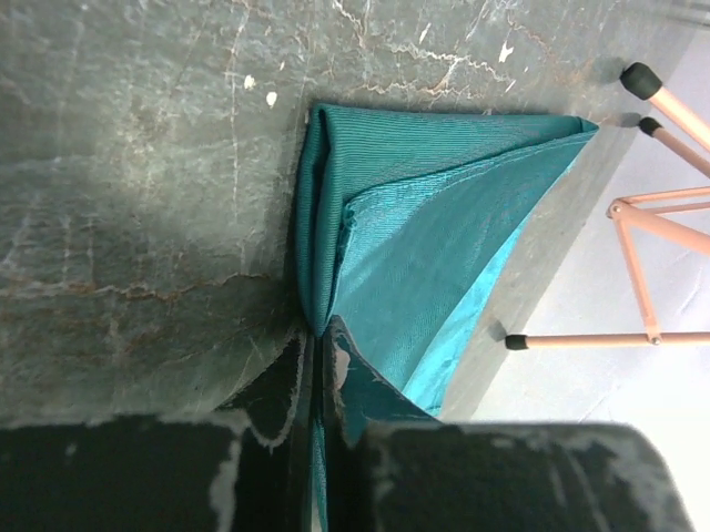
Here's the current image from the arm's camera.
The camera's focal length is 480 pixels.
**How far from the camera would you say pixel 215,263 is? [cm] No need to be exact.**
I'd say 10 cm.

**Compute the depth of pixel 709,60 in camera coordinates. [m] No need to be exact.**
0.69 m from the camera.

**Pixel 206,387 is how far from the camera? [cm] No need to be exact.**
It's 12 cm away.

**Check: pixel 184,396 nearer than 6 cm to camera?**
No.

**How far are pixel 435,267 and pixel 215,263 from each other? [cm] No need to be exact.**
~13 cm

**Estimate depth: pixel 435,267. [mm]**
Estimated at 219 mm.

